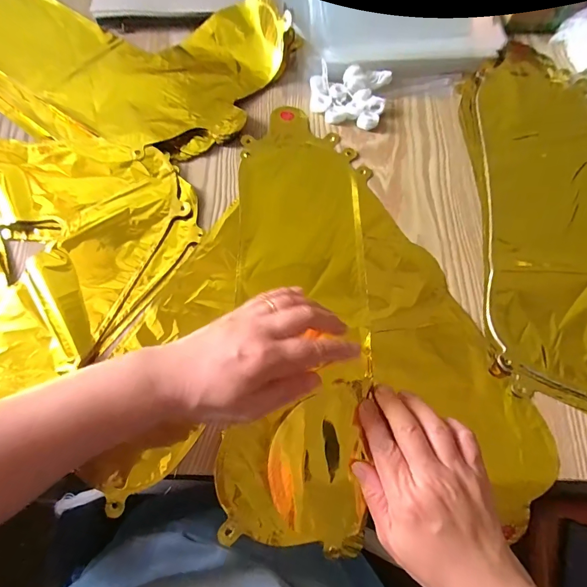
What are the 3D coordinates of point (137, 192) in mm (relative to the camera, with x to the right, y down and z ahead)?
(-165, -105, 382)

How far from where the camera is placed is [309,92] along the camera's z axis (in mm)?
447

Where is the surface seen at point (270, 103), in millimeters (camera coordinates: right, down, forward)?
(-28, -221, 444)

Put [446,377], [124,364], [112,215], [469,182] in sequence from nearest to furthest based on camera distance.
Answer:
[124,364] → [446,377] → [112,215] → [469,182]

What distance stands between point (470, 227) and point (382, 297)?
0.407ft

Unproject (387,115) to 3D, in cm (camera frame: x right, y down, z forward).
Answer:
(10.6, -20.2, 44.0)

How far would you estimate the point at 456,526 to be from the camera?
23.4 cm

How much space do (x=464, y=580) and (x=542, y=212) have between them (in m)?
0.340

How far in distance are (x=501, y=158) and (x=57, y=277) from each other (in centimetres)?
47.0

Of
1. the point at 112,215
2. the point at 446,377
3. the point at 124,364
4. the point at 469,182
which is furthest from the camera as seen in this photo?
the point at 469,182

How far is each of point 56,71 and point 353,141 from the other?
14.74 inches

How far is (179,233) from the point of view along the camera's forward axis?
1.205 ft

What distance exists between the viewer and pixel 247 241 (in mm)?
367

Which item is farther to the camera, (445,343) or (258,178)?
(258,178)

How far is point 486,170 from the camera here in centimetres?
41.1

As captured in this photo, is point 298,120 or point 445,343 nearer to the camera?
point 445,343

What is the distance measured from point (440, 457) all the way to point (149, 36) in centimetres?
57.9

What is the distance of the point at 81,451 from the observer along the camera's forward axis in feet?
0.762

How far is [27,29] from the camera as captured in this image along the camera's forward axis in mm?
488

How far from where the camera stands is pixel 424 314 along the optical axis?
1.129 ft

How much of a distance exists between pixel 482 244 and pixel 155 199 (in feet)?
1.098

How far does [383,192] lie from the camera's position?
398 mm
